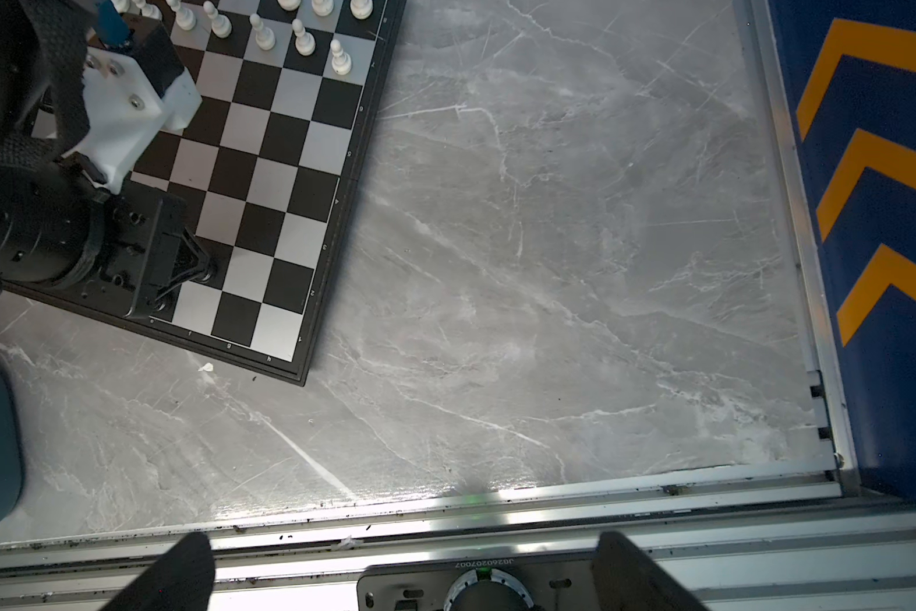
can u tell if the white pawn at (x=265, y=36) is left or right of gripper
The answer is left.

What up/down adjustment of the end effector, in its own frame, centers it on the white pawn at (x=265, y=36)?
14.2 cm up.

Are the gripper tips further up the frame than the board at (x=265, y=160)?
No.

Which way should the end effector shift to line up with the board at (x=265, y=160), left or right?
Left, judging by the image.

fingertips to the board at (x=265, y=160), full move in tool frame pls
Move 10.8 cm left, 5.7 cm up and 28.4 cm forward.

